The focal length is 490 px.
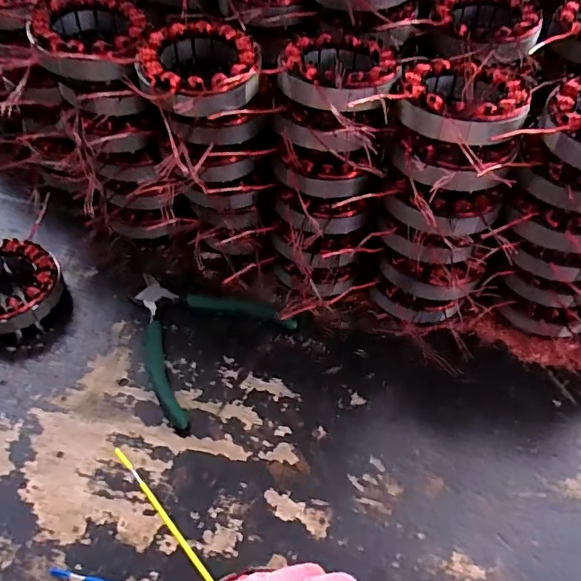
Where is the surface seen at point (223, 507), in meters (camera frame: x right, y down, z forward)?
(-0.045, 0.144, 0.327)

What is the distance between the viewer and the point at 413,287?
1.317 ft

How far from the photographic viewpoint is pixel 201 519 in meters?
0.321

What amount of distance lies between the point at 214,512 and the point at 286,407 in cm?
9.1

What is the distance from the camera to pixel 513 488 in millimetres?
346

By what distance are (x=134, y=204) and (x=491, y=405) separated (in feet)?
1.166

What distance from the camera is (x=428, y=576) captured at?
30.6 cm

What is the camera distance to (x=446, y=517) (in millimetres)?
331

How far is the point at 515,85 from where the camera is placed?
13.35 inches

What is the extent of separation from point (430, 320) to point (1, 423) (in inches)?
13.60

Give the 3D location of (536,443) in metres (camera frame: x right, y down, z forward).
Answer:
(0.184, 0.115, 0.368)

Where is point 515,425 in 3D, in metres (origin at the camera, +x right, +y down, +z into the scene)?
(0.172, 0.103, 0.378)

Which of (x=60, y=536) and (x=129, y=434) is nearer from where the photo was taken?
(x=60, y=536)

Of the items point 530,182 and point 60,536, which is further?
point 530,182

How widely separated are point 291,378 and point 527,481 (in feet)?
0.608

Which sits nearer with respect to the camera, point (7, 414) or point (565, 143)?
point (565, 143)

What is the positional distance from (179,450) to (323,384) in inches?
4.73

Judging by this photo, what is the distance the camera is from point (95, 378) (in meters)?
0.386

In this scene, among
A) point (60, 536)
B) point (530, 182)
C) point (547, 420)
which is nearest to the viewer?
point (60, 536)

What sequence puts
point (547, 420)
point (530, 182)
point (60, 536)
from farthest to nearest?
point (547, 420) > point (530, 182) > point (60, 536)

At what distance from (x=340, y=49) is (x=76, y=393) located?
332 mm

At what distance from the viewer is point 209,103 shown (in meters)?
0.331

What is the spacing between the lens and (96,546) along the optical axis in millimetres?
308
